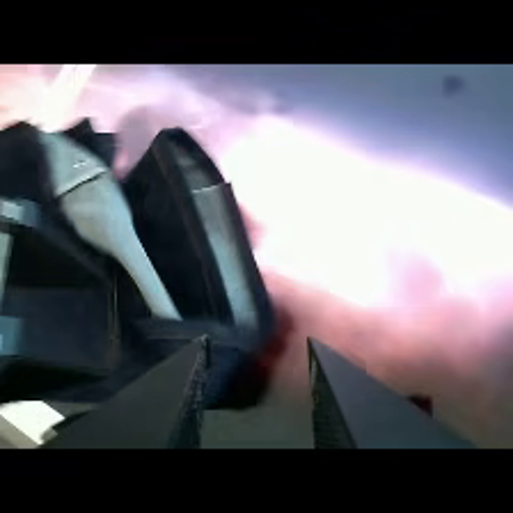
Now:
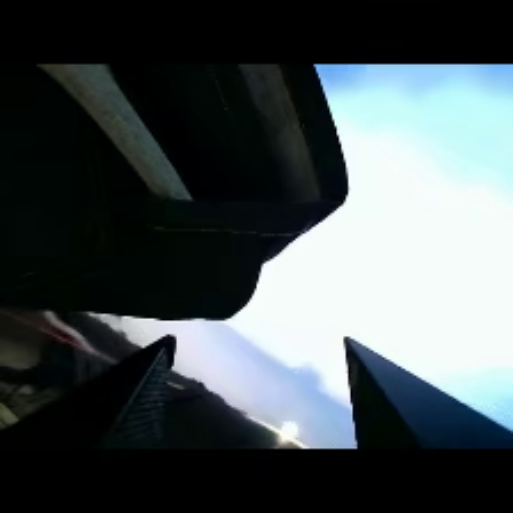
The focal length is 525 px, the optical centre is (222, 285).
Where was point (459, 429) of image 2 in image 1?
on the gripper
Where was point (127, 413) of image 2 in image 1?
on the gripper
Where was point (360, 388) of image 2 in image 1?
on the gripper
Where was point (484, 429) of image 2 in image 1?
on the gripper
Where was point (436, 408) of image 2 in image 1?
on the gripper
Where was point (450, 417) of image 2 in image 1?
on the gripper
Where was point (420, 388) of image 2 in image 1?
on the gripper
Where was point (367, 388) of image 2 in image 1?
on the gripper
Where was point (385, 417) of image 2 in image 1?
on the gripper
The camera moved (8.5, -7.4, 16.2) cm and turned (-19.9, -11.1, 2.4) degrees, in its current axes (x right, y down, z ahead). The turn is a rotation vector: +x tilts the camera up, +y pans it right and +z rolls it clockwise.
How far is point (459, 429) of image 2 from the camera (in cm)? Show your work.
Same point in image 1: it moves with the camera, so can't triangulate
Estimated depth ≈ 11.1 cm
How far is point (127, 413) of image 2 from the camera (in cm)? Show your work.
Same point in image 1: it moves with the camera, so can't triangulate
Estimated depth ≈ 13.1 cm
